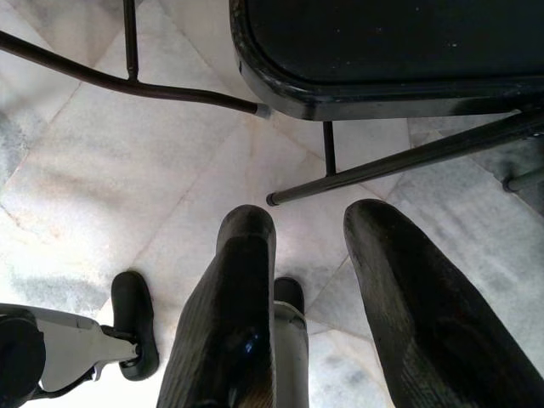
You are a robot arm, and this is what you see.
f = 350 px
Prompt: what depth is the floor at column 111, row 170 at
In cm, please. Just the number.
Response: 67.6

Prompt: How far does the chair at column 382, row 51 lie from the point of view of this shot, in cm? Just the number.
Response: 23.5

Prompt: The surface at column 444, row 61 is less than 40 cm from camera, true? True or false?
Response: true

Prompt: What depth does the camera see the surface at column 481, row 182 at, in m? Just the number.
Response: 0.635

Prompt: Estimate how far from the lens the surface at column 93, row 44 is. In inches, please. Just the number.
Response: 27.8

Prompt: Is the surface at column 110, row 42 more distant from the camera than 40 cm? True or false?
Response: true

